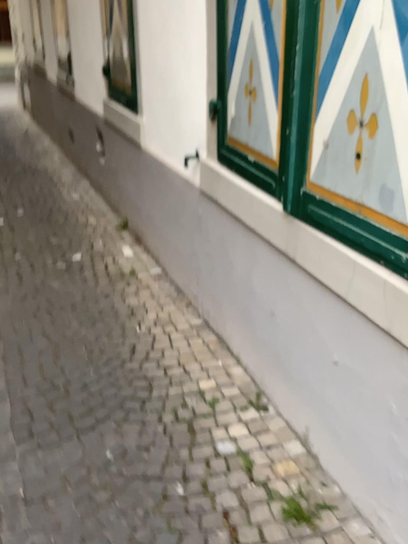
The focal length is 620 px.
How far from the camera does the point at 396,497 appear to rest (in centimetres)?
172

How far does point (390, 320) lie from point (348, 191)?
0.40 meters

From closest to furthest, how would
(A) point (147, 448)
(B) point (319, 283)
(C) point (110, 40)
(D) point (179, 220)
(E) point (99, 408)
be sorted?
1. (B) point (319, 283)
2. (A) point (147, 448)
3. (E) point (99, 408)
4. (D) point (179, 220)
5. (C) point (110, 40)

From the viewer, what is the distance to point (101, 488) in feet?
6.97

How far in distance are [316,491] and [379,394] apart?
0.50m

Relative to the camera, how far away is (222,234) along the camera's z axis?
9.37 feet

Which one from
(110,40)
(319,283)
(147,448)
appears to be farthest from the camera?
(110,40)

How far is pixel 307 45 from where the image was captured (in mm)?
1877

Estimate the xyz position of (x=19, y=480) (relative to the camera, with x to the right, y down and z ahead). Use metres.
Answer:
(-0.66, 0.74, 2.18)

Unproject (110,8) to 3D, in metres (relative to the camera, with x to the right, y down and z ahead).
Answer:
(-0.65, -1.84, 4.37)

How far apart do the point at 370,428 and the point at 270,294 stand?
2.40 ft

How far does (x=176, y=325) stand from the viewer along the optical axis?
3.21 metres

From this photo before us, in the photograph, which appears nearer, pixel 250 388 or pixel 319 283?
pixel 319 283

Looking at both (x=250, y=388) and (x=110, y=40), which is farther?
(x=110, y=40)

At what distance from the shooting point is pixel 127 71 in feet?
13.8

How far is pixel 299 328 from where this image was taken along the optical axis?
7.18ft

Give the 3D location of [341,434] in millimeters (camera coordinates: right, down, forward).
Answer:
(446, 525, 1983)

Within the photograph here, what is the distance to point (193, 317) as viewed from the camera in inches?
130

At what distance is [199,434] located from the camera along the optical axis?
2.37 metres

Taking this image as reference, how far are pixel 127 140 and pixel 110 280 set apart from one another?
1.12m

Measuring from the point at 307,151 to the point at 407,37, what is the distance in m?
0.56

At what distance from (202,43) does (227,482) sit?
1879 mm
